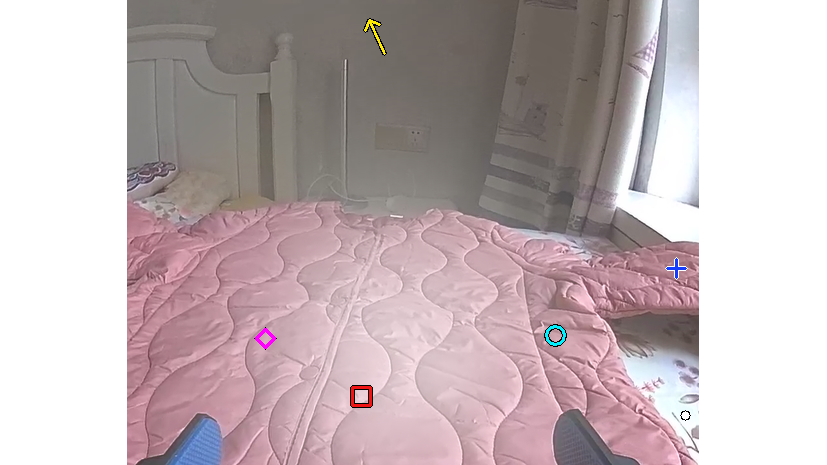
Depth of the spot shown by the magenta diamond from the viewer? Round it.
11 in
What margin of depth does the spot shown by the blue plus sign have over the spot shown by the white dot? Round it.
5 in
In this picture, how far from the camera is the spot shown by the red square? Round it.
9 in
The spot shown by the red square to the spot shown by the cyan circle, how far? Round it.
7 in
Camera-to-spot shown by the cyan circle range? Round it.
12 in
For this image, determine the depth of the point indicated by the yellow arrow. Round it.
47 in
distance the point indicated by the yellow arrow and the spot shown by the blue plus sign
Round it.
46 in
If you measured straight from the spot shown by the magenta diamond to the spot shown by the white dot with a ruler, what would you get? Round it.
14 in
